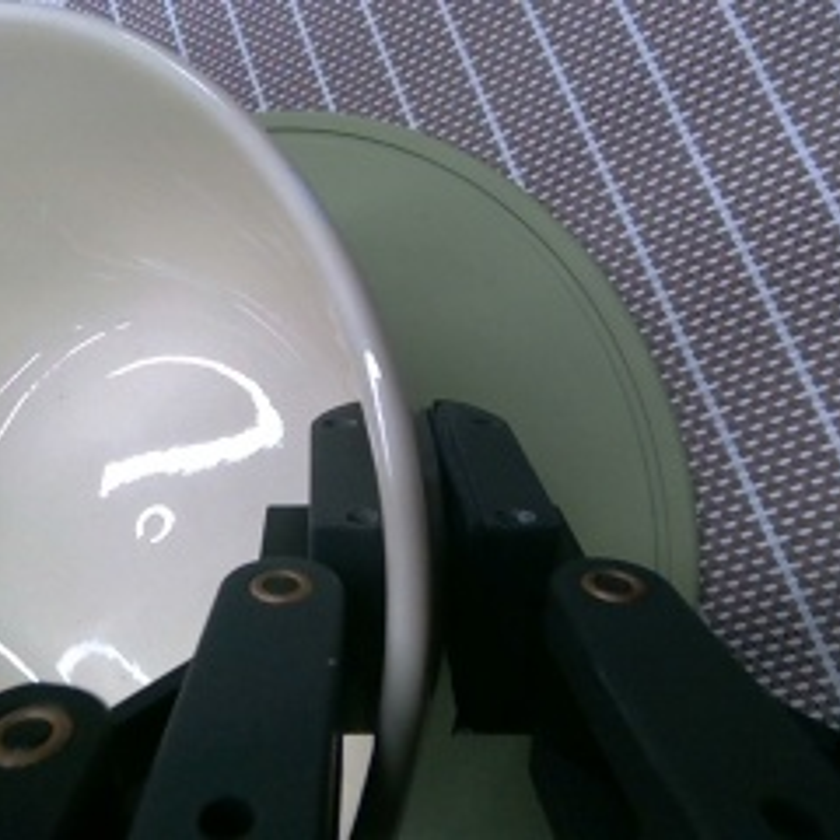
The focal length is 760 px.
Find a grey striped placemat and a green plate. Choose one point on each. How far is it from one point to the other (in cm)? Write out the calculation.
Grey striped placemat: at (803, 159), depth ≈ 11.3 cm
Green plate: at (509, 330), depth ≈ 12.3 cm
Difference in the image plane ≈ 4.9 cm
Depth difference = 12.3 − 11.3 = 1.0 cm
Distance = √(difference in the image plane² + depth difference²) = √(4.9² + 1.0²) = 5.0 cm
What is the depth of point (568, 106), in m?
0.13
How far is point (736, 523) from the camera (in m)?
0.11
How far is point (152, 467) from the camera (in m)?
0.16
